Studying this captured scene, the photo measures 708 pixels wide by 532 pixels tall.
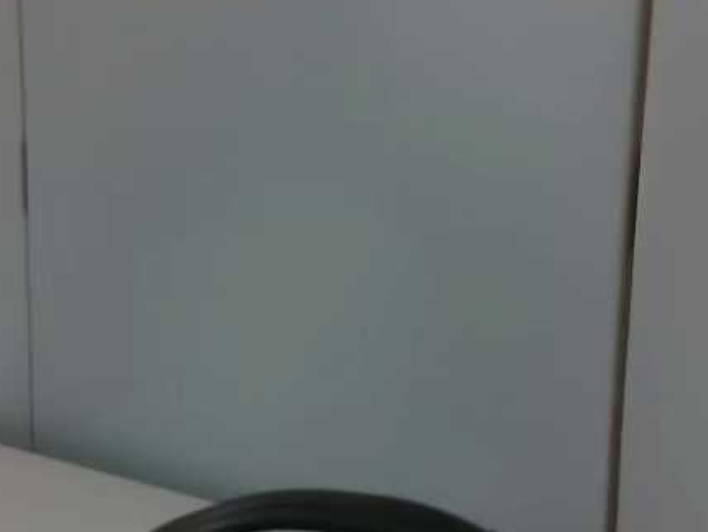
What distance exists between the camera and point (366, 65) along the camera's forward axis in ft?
1.647

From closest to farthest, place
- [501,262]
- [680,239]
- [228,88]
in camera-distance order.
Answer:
1. [680,239]
2. [501,262]
3. [228,88]

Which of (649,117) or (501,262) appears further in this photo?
(501,262)

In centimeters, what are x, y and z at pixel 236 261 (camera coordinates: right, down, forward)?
(-6.7, -0.3, 56.6)

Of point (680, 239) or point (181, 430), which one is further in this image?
point (181, 430)

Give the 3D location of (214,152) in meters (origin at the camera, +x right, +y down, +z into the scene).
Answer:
(-0.079, -0.064, 0.564)

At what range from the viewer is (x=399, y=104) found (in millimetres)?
494

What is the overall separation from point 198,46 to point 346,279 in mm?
158

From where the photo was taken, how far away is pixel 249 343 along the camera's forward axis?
569 millimetres

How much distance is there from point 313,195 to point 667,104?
0.191 m

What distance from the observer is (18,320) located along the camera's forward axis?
0.665 meters

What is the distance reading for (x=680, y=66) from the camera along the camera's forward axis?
41.4 centimetres

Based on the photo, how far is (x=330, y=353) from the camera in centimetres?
53.9

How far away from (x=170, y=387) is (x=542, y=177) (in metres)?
0.275

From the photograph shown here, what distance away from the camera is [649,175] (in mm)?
427

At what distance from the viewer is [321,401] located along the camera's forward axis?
54.7 cm

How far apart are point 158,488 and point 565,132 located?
0.341m

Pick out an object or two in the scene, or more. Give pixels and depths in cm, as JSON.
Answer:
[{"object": "pale panelled wall", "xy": [344, 173], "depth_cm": 51.8}]
